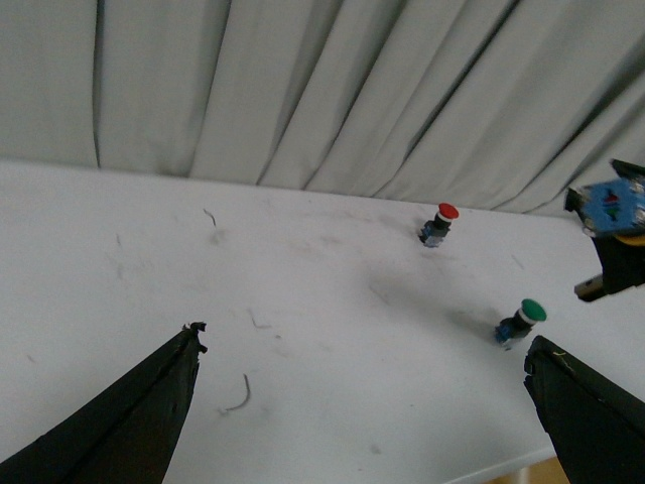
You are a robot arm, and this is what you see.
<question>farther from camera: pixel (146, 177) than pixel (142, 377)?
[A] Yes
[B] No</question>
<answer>A</answer>
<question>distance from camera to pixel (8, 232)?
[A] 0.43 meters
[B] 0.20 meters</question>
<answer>A</answer>
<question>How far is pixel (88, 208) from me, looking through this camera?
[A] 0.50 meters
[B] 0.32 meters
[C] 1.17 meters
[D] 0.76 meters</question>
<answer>A</answer>
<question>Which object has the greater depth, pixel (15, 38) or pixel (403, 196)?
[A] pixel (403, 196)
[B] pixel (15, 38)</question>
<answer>A</answer>
